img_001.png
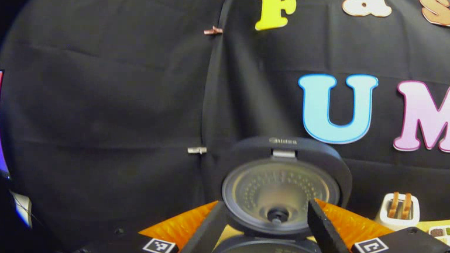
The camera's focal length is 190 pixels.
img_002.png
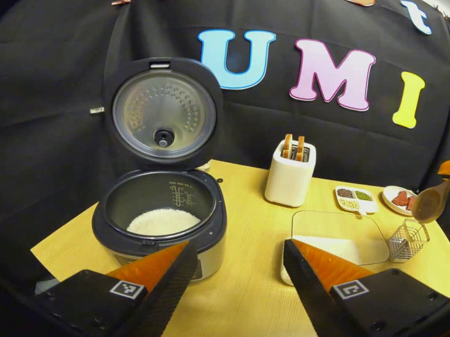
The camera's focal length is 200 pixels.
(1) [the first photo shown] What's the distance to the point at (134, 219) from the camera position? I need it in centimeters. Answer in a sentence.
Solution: In camera coordinates, the point at (134, 219) has a depth of 69.0 cm.
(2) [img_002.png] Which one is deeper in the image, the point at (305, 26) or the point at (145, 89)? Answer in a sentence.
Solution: Between the point at (305, 26) and the point at (145, 89), the one that lies farther from the camera is the point at (305, 26).
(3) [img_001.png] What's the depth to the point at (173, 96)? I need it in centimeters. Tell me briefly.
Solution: The depth of the point at (173, 96) is 84.4 cm.
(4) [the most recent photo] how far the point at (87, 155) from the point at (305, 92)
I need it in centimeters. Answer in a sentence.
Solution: The estimated distance from the point at (305, 92) to the point at (87, 155) is 102.9 cm.
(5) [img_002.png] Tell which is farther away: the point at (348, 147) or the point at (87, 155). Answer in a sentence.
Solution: Of the point at (348, 147) and the point at (87, 155), the one farther from the camera is the point at (87, 155).
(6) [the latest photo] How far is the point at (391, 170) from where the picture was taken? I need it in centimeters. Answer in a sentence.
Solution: Relative to the camera, the point at (391, 170) sits at a depth of 66.1 cm.
